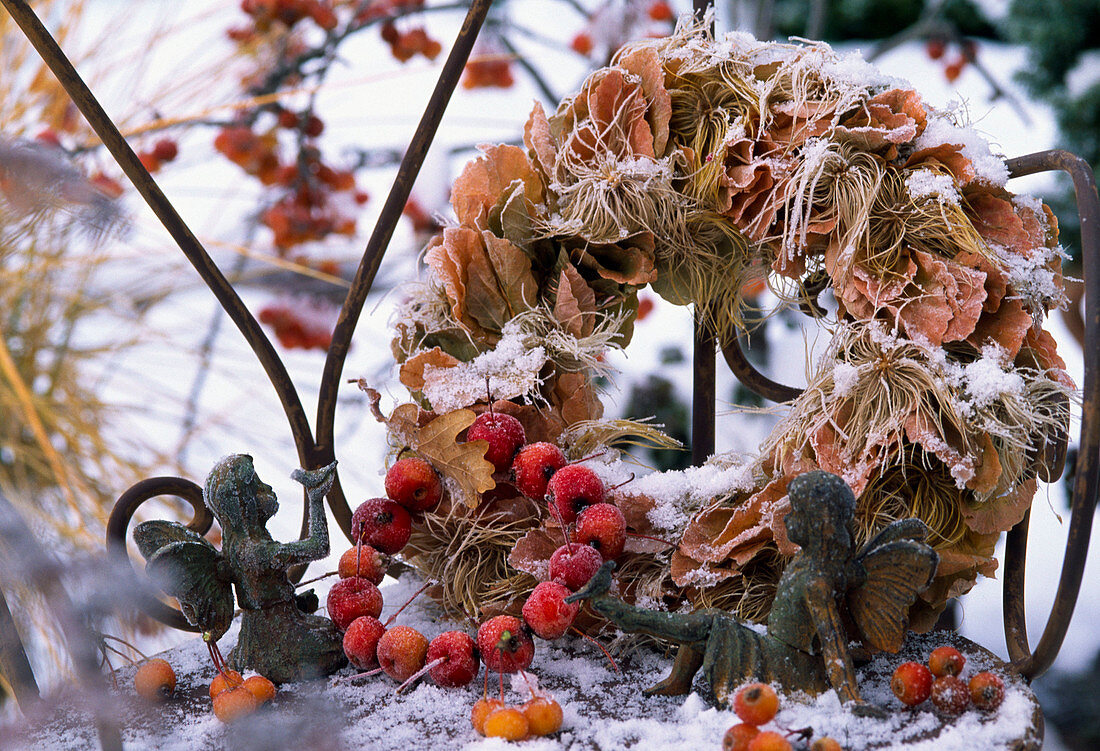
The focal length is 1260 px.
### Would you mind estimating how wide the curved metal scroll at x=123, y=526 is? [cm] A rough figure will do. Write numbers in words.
Six centimetres

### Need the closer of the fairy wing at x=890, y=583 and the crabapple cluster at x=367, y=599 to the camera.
The fairy wing

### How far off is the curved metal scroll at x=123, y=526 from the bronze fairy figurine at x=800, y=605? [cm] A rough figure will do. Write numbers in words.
Twenty-eight centimetres

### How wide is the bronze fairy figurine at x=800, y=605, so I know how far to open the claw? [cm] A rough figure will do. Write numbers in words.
Twelve centimetres

